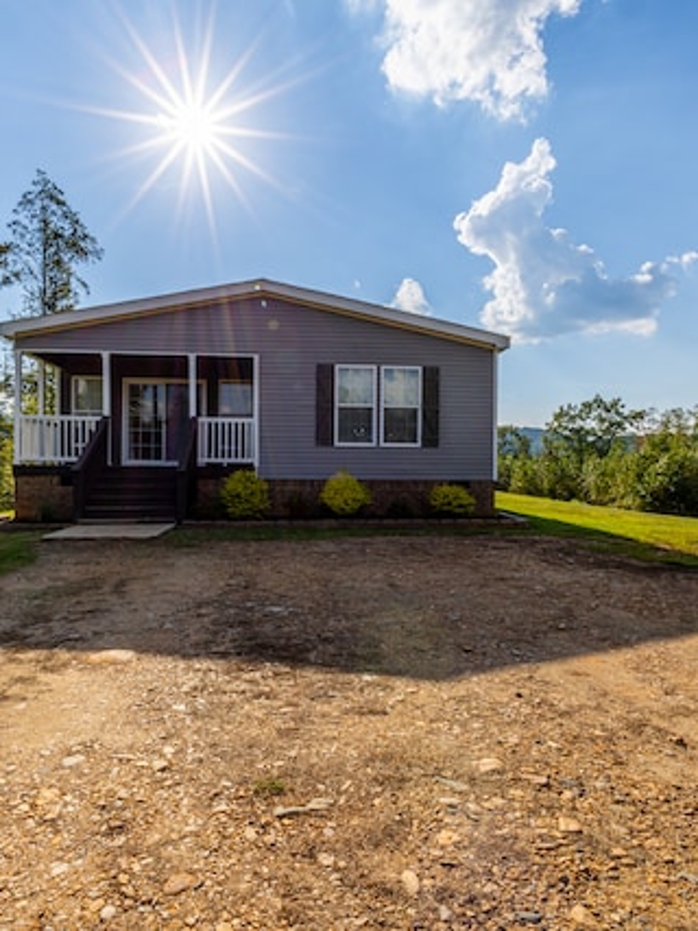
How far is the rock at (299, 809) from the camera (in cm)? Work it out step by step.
Edges: (273, 815), (333, 801)
Physical size ≈ 24.4 cm
Size in the image = √((333 - 273)² + (815 - 801)²) = 62 px
Focal length ≈ 540 px
Depth = focal length · physical size / size in the image = 540 · 24.4 / 62 = 212.5 cm
